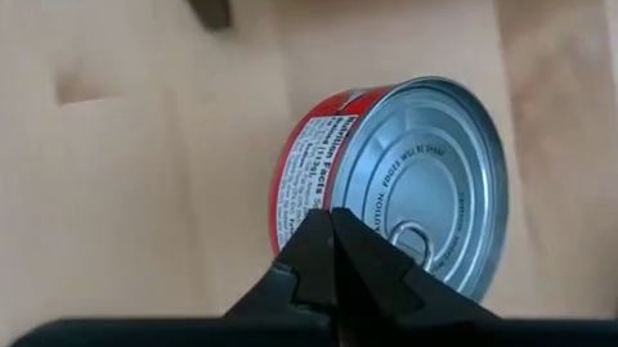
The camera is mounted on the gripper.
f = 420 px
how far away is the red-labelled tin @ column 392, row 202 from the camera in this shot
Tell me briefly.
The distance from the camera to the red-labelled tin @ column 392, row 202 is 12.6 centimetres.
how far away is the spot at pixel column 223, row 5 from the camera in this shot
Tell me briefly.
The distance from the camera to the spot at pixel column 223, row 5 is 14.4 centimetres.
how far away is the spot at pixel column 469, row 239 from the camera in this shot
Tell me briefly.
The distance from the camera to the spot at pixel column 469, row 239 is 14.3 centimetres.
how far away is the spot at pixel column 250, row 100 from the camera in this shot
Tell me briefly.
The distance from the camera to the spot at pixel column 250, row 100 is 17.2 centimetres.
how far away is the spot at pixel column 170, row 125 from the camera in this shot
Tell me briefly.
The distance from the camera to the spot at pixel column 170, row 125 is 17.0 centimetres.
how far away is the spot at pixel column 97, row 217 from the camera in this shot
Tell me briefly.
The distance from the camera to the spot at pixel column 97, row 217 is 17.0 centimetres.
